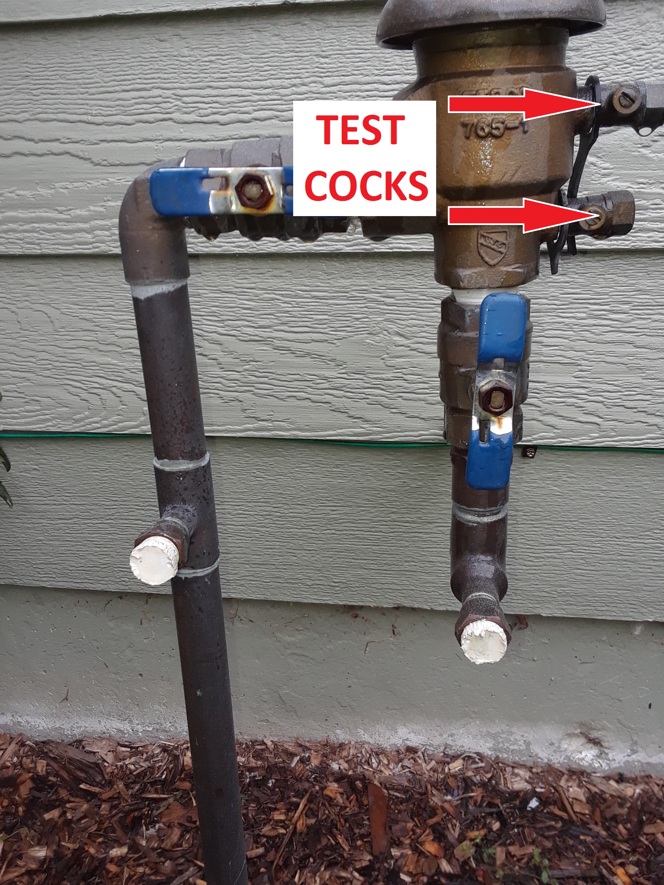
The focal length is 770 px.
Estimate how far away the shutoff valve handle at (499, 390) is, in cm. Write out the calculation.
Endpoints: (506, 293), (487, 489)
Real span: about 9.4 cm
Span in the image = sqrt((506 - 487)^2 + (489 - 293)^2) = 197 px
Distance = focal length * real span / span in the image = 770 * 9.4 / 197 = 36.7 cm
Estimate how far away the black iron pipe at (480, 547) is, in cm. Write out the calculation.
Endpoints: (457, 450), (460, 642)
Real span: about 10.5 cm
Span in the image = sqrt((460 - 457)^2 + (642 - 450)^2) = 192 px
Distance = focal length * real span / span in the image = 770 * 10.5 / 192 = 42.1 cm
